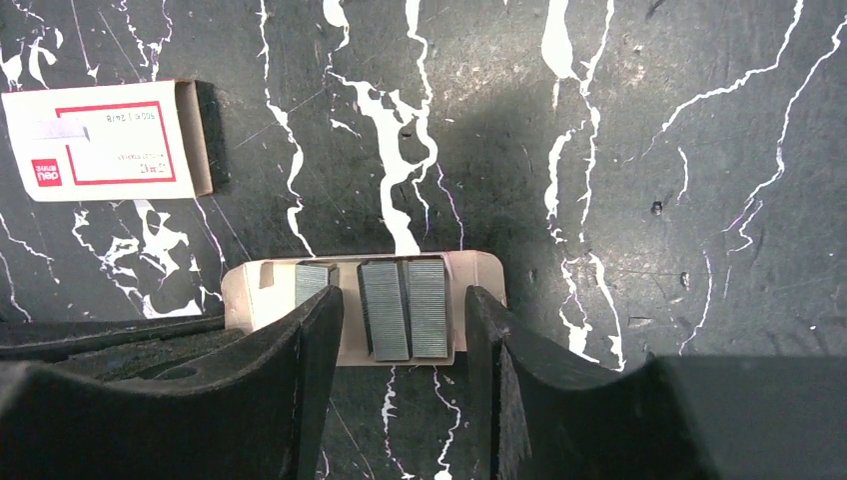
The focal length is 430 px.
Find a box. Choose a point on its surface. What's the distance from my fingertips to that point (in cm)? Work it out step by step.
Where the fingertips would meet: at (401, 295), depth ≈ 14.9 cm
Box: at (107, 140), depth ≈ 14.8 cm
Forward = object depth - fingertip depth = 14.8 - 14.9 = -0.1 cm
Right of the fingertips ≈ -10.2 cm
Down from the fingertips ≈ -5.4 cm
Straight-line distance = √(forward² + right² + down²) = √((-0.1)² + (-10.2)² + (-5.4)²) = 11.5 cm
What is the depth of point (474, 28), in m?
0.130
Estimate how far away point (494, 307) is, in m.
0.120
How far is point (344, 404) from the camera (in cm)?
17.4
